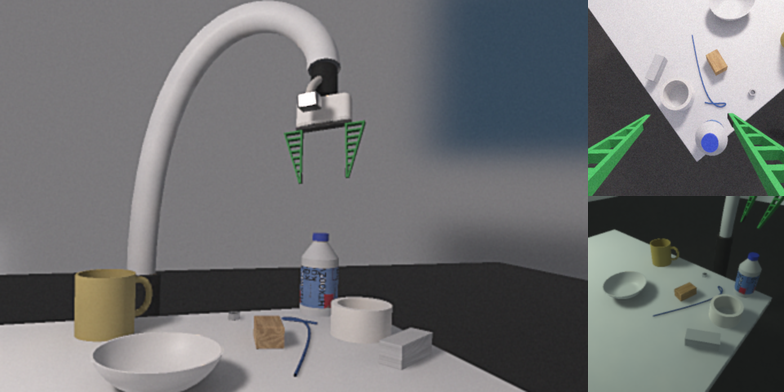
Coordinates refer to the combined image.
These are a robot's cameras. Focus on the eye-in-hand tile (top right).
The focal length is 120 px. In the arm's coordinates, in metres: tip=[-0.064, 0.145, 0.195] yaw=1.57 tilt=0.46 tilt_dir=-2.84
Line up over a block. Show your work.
Block: at (716, 62)
Spot straight below the gripper: (707, 114)
Gap right in the picture ≈ 0.034 m
Gap up in the picture ≈ 0.152 m
Picture right, in the arm's axes = (cos(yaw), sin(yaw)) = (cos(1.57), sin(1.57)) = (0.001, 1.000)
Picture up, in the arm's axes = (-sin(yaw), cos(yaw)) = (-1.000, 0.001)
Move = gap right × picture right + gap up × picture up = 0.034 × (0.001, 1.000) + 0.152 × (-1.000, 0.001) = (-0.152, 0.034) m
Goal = tip + move = (-0.064, 0.145) + (-0.152, 0.034) = (-0.216, 0.179) m
Length of the move = √((-0.152)² + 0.034²) = 0.156 m
Already lined up (within 0.02 m)? 0.156 ≥ 0.02, so no
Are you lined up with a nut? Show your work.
Nut: at (754, 91)
Spot straight below the gripper: (707, 114)
Gap right in the picture ≈ 0.138 m
Gap up in the picture ≈ 0.062 m
Picture right, in the arm's axes = (cos(yaw), sin(yaw)) = (cos(1.57), sin(1.57)) = (0.001, 1.000)
Picture up, in the arm's axes = (-sin(yaw), cos(yaw)) = (-1.000, 0.001)
Move = gap right × picture right + gap up × picture up = 0.138 × (0.001, 1.000) + 0.062 × (-1.000, 0.001) = (-0.062, 0.138) m
Goal = tip + move = (-0.064, 0.145) + (-0.062, 0.138) = (-0.126, 0.283) m
Length of the move = √((-0.062)² + 0.138²) = 0.151 m
Lined up (within 0.02 m)? 0.151 ≥ 0.02, so no
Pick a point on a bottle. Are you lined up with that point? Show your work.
Bottle: at (711, 139)
Spot straight below the gripper: (707, 114)
Gap right in the picture ≈ 0.016 m
Gap up in the picture ≈ -0.040 m
Picture right, in the arm's axes = (cos(yaw), sin(yaw)) = (cos(1.57), sin(1.57)) = (0.001, 1.000)
Picture up, in the arm's axes = (-sin(yaw), cos(yaw)) = (-1.000, 0.001)
Move = gap right × picture right + gap up × picture up = 0.016 × (0.001, 1.000) + (-0.040) × (-1.000, 0.001) = (0.040, 0.016) m
Goal = tip + move = (-0.064, 0.145) + (0.040, 0.016) = (-0.024, 0.161) m
Length of the move = √(0.040² + 0.016²) = 0.043 m
Lined up (within 0.02 m)? 0.043 ≥ 0.02, so no
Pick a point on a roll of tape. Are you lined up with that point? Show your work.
Roll of tape: at (668, 89)
Spot straight below the gripper: (707, 114)
Gap right in the picture ≈ -0.117 m
Gap up in the picture ≈ 0.081 m
Picture right, in the arm's axes = (cos(yaw), sin(yaw)) = (cos(1.57), sin(1.57)) = (0.001, 1.000)
Picture up, in the arm's axes = (-sin(yaw), cos(yaw)) = (-1.000, 0.001)
Move = gap right × picture right + gap up × picture up = -0.117 × (0.001, 1.000) + 0.081 × (-1.000, 0.001) = (-0.081, -0.117) m
Goal = tip + move = (-0.064, 0.145) + (-0.081, -0.117) = (-0.145, 0.028) m
Length of the move = √((-0.081)² + (-0.117)²) = 0.142 m
Lined up (within 0.02 m)? 0.142 ≥ 0.02, so no
